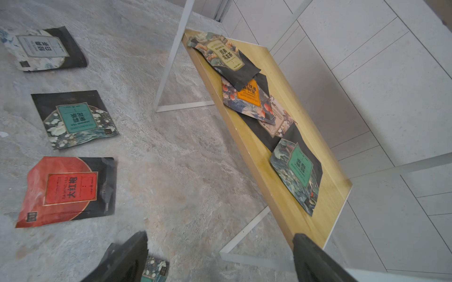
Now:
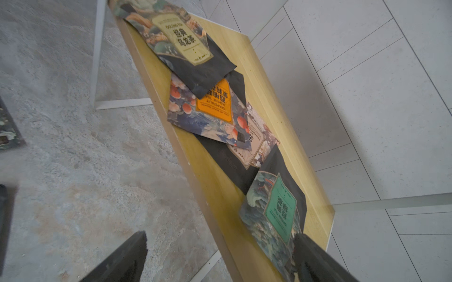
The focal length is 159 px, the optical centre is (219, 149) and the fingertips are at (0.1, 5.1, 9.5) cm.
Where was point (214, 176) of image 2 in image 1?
[251, 138]
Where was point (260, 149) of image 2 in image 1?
[282, 126]
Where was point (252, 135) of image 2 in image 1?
[275, 116]
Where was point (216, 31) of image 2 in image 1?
[244, 47]
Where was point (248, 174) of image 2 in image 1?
[274, 140]
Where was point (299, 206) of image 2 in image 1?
[315, 169]
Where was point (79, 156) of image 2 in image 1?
[149, 144]
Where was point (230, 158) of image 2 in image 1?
[261, 129]
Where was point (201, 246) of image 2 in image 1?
[236, 217]
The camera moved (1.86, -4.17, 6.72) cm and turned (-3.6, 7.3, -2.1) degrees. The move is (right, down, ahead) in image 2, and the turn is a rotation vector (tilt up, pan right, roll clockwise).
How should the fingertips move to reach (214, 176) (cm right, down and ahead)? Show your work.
Same point in image 1: (251, 138)
Lens distortion: small
Without the rotation = (251, 138) rotated by (3.6, -7.3, 2.1) degrees = (231, 129)
Parallax in y = 129 − 176 = -47 px
Pixels from centre = 129 − 149 = -20 px
Depth = (focal length × move down − pixels from centre × move ahead) / parallax = (159 × (-4.17) − (-20) × 6.72) / (-47) = (-663.03 − (-134.4)) / (-47) = -528.63 / (-47) = 11.2 cm
Right of the camera = (x − centre x) × depth / focal length = (214 − 219) × 11.2 / 159 = -0.4 cm
Down from the camera = (y − centre y) × depth / focal length = (176 − 149) × 11.2 / 159 = 1.9 cm
Offset = (right, down, depth) − fingertips = (-0.4, 1.9, 11.2) − (0.1, 5.1, 9.5) = (-0.5, -3.2, 1.7) cm
Between the fingers? no
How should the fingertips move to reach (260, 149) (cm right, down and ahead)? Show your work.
Same point in image 1: (282, 126)
Lens distortion: small
Without the rotation = (282, 126) rotated by (3.6, -7.3, 2.1) degrees = (261, 119)
Parallax in y = 119 − 149 = -30 px
Pixels from centre = 119 − 149 = -30 px
Depth = (focal length × move down − pixels from centre × move ahead) / parallax = (159 × (-4.17) − (-30) × 6.72) / (-30) = (-663.03 − (-201.6)) / (-30) = -461.43 / (-30) = 15.4 cm
Right of the camera ≈ 4.1 cm
Down from the camera ≈ 0.1 cm
Offset = (right, down, depth) − fingertips = (4.1, 0.1, 15.4) − (0.1, 5.1, 9.5) = (4.0, -5.0, 5.9) cm
Between the fingers? no
